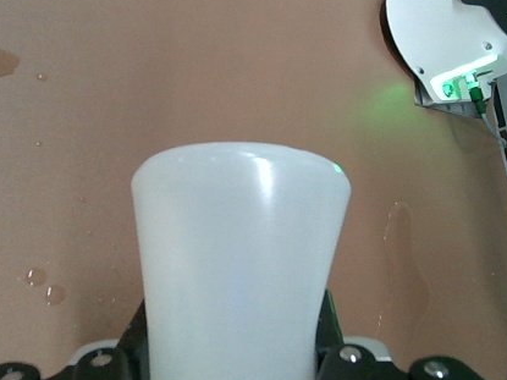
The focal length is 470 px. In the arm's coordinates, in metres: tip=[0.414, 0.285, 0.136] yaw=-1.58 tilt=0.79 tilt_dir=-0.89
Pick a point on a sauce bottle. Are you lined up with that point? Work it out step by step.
Sauce bottle: at (241, 260)
Where the gripper would land if lowered vertically: (97, 314)
Error right in the image ≈ -0.026 m (as if seen from straight overhead; perspective puts the point's pixel right of the landing spot)
Error up in the image ≈ 0.013 m
Image right, in the arm's axes = (cos(yaw), sin(yaw)) = (cos(-1.58), sin(-1.58)) = (-0.009, -1.000)
Image up, in the arm's axes = (-sin(yaw), cos(yaw)) = (1.000, -0.009)
Move = error right × image right + error up × image up = -0.026 × (-0.009, -1.000) + 0.013 × (1.000, -0.009) = (0.013, 0.026) m
Target = tip + move = (0.414, 0.285) + (0.013, 0.026) = (0.427, 0.311) m
Length of the move = √(0.013² + 0.026²) = 0.029 m
Lined up (within 0.02 m)? 0.029 ≥ 0.02, so no
